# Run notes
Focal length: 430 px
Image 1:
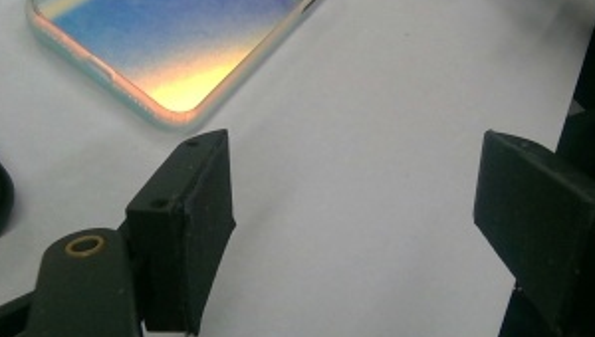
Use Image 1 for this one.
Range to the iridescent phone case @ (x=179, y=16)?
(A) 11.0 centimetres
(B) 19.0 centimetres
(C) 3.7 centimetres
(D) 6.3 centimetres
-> (B)
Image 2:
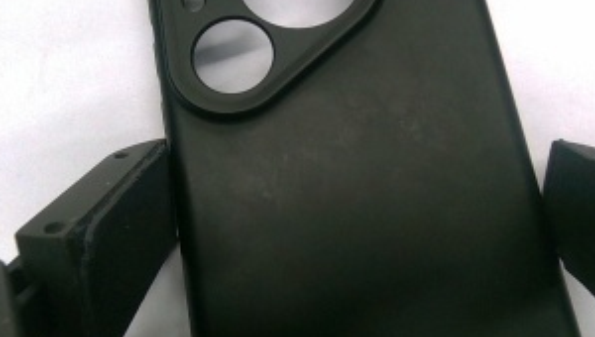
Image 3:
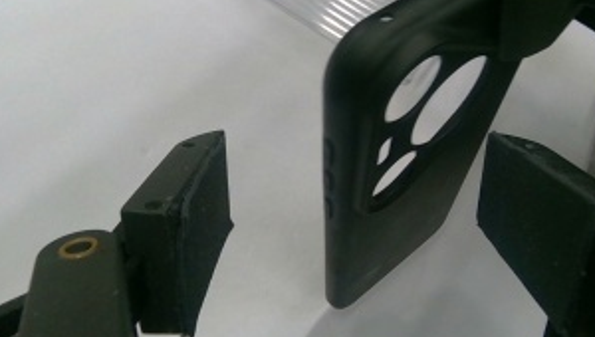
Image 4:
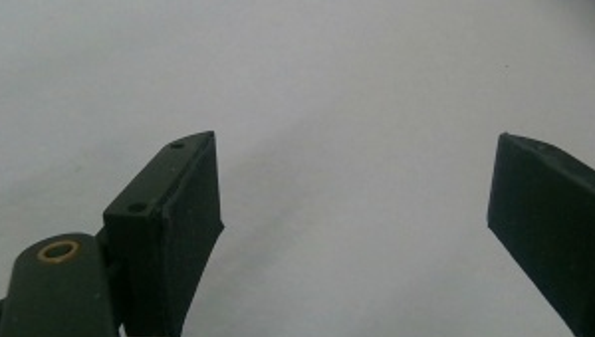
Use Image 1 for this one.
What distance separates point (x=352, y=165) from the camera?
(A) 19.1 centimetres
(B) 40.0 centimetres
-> (A)
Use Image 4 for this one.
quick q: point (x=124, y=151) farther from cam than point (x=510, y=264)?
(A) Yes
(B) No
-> (B)
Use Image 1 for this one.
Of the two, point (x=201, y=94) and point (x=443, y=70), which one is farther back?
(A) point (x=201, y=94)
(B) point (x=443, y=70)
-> (B)
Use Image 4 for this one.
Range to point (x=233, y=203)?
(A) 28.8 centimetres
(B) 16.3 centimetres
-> (B)
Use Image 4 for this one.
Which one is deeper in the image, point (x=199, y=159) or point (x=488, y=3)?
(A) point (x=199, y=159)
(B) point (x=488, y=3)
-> (B)
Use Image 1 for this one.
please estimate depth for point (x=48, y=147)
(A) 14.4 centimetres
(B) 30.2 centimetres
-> (A)
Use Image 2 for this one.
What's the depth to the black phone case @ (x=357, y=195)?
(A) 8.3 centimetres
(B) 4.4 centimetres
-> (A)
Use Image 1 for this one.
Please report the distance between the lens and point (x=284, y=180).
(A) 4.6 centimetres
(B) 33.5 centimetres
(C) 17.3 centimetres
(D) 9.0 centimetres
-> (C)
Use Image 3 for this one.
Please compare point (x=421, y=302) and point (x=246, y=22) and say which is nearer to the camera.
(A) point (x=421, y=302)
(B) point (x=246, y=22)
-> (A)
